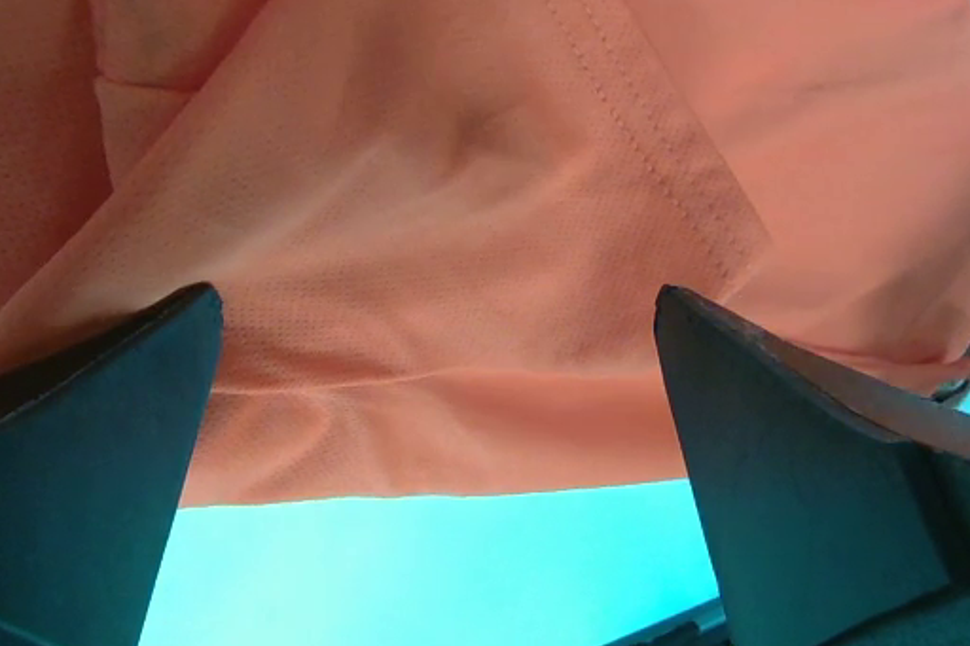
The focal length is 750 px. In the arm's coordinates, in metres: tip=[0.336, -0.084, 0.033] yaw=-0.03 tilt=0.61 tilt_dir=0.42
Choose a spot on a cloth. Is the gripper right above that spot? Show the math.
Cloth: at (438, 52)
Where the gripper would land: (395, 259)
Offset right in the picture ~ 0.014 m
Offset up in the picture ~ 0.042 m
Picture right, in the arm's axes = (cos(yaw), sin(yaw)) = (cos(-0.03), sin(-0.03)) = (1.000, -0.030)
Picture up, in the arm's axes = (-sin(yaw), cos(yaw)) = (0.030, 1.000)
Move = offset right * picture right + offset up * picture up = 0.014 * (1.000, -0.030) + 0.042 * (0.030, 1.000) = (0.015, 0.042) m
New position = tip + move = (0.336, -0.084) + (0.015, 0.042) = (0.351, -0.042) m
Length of the move = sqrt(0.015**2 + 0.042**2) = 0.045 m
Lined up (within 0.02 m)? 0.045 >= 0.02, so no
